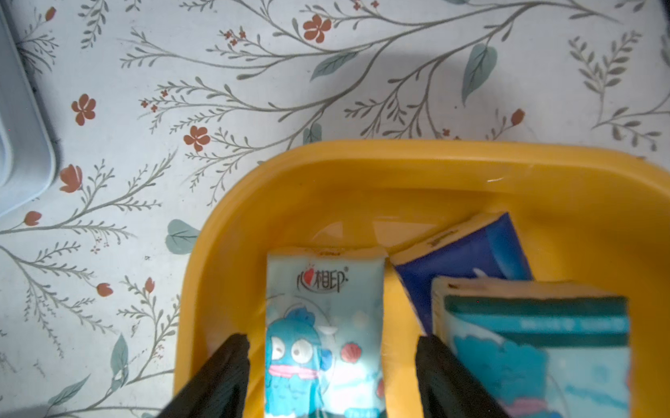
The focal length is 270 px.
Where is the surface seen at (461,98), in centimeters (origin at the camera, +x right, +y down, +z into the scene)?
(6.8, -5.6, 14.3)

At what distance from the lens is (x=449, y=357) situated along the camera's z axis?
8.2 cm

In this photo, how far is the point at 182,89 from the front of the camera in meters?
0.156

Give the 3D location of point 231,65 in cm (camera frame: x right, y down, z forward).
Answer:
(-6.0, -7.8, 15.4)

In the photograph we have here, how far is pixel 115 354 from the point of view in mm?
159

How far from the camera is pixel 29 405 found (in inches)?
6.44

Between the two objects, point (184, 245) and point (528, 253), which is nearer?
point (528, 253)

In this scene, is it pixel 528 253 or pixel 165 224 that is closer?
pixel 528 253

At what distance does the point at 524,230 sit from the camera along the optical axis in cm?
13.1

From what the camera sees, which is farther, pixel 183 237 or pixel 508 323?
pixel 183 237

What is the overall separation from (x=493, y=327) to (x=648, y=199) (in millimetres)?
58

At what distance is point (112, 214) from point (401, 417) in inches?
7.42

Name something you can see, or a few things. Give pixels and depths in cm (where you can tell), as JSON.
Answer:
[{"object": "storage box", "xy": [379, 168]}, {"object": "light blue packet", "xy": [321, 300], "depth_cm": 10.6}]

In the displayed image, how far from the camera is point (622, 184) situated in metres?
0.079

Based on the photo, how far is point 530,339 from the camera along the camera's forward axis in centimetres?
7.7

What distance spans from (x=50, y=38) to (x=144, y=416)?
0.718ft

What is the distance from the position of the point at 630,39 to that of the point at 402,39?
0.116 metres

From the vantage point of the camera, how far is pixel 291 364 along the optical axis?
10.6cm
